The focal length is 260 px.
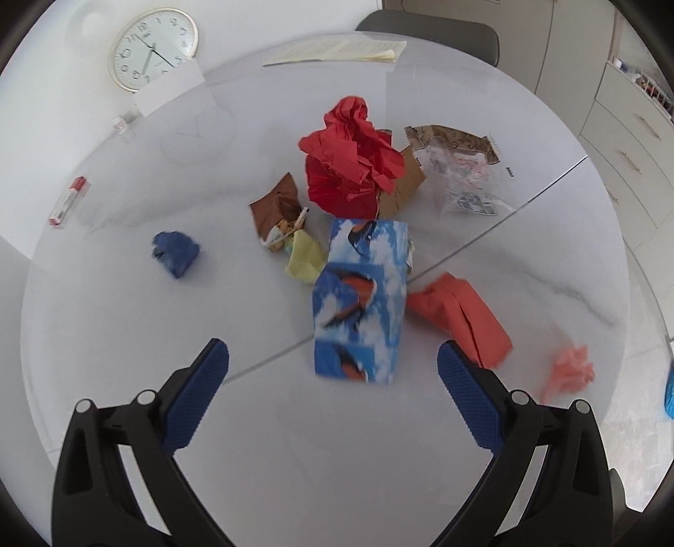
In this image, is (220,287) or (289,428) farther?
(220,287)

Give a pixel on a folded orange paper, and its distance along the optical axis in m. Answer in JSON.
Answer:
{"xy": [464, 315], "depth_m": 0.131}

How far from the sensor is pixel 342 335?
14.0cm

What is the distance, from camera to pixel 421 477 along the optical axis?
0.121m

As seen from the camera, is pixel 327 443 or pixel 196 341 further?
pixel 196 341

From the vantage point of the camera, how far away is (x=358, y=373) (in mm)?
148

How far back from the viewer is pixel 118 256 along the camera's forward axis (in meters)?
0.238

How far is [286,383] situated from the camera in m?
0.161

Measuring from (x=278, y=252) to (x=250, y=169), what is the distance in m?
0.120

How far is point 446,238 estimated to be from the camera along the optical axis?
192 millimetres

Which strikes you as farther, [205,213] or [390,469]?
[205,213]

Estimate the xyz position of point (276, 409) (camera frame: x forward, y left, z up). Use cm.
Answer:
(15.4, 3.7, -9.0)

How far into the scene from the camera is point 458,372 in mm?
87

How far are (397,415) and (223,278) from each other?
0.167 meters

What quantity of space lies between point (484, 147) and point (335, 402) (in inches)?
9.53

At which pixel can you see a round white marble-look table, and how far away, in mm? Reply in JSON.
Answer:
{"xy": [127, 319], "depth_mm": 198}

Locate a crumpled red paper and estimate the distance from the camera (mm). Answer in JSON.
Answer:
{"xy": [350, 155], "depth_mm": 133}

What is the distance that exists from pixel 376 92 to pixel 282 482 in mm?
457

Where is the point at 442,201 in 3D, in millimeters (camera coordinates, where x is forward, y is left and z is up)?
(206, -96, 63)

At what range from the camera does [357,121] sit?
0.134 meters
